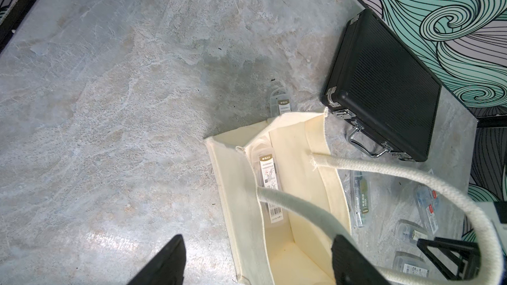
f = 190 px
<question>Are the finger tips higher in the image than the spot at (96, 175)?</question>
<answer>no</answer>
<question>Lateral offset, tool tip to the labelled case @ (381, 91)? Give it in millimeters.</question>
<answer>right 266 mm</answer>
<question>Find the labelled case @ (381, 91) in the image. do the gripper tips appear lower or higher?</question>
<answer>lower</answer>
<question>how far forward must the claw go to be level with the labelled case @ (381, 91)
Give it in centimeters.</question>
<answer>34.6 cm</answer>
